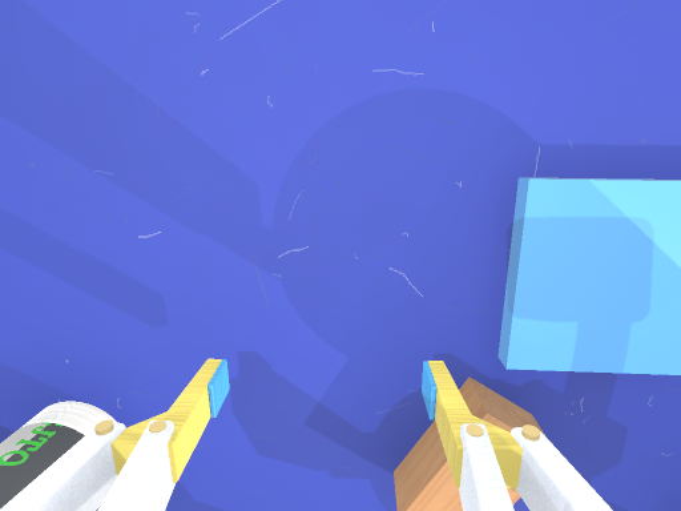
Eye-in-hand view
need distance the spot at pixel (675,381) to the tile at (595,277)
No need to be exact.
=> about 64 millimetres
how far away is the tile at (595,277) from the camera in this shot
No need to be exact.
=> about 146 millimetres
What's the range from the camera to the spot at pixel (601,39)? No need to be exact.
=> about 137 millimetres
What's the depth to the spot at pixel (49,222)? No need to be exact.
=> about 162 millimetres
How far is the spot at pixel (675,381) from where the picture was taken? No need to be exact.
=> about 165 millimetres
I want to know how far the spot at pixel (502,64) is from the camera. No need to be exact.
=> about 140 millimetres
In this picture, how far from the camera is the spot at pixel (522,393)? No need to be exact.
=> about 169 millimetres
